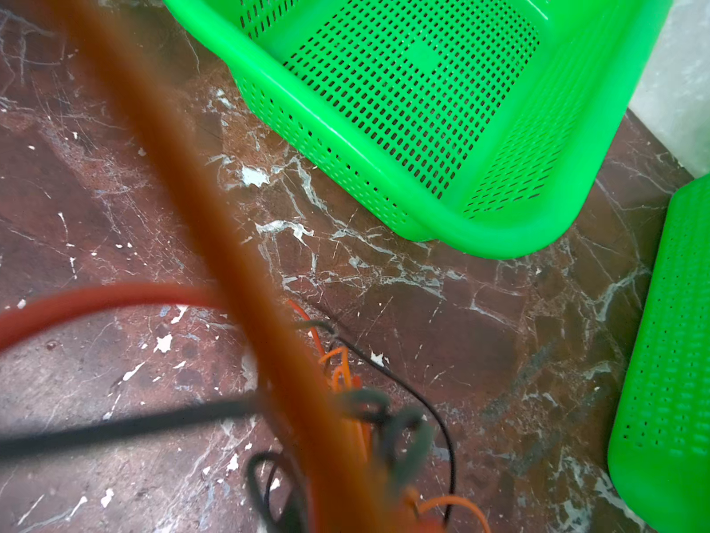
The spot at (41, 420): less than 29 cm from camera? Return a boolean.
true

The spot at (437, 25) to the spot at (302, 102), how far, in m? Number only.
0.244

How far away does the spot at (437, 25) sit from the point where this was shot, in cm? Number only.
29.8

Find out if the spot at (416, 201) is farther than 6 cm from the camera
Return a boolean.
true

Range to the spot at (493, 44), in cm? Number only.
30.9

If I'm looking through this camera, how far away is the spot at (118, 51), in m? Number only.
0.220

